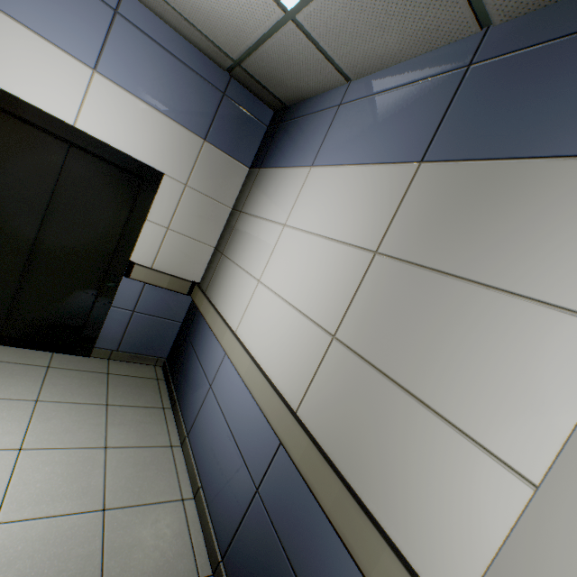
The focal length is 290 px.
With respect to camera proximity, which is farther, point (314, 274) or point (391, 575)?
point (314, 274)

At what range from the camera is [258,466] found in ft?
5.63

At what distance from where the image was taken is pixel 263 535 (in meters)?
1.52

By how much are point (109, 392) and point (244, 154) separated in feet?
9.27

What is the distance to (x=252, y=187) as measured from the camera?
121 inches

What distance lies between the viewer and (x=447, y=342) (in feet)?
3.63

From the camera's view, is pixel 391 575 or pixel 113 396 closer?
pixel 391 575

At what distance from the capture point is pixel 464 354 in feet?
3.44

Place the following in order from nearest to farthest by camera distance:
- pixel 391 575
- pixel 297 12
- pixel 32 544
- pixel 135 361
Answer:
pixel 391 575, pixel 32 544, pixel 297 12, pixel 135 361

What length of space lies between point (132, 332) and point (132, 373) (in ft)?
1.50

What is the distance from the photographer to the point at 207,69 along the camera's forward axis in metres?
2.82

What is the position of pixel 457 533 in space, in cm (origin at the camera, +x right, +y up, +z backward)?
(54, -78, -92)

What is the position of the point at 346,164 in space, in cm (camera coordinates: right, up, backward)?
(39, 83, -193)

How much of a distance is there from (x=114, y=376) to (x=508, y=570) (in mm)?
3281

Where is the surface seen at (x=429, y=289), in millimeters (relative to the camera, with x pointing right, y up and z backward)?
(599, -6, -1226)

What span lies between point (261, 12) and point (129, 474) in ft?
10.9

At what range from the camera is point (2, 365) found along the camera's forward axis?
2486mm

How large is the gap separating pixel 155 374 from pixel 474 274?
336 cm

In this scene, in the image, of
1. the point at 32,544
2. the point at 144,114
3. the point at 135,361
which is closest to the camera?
the point at 32,544

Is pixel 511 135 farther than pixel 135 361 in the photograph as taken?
No

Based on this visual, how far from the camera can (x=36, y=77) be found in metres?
2.29

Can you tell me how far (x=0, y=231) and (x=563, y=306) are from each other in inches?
150

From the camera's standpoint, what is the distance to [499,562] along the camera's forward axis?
2.65 feet
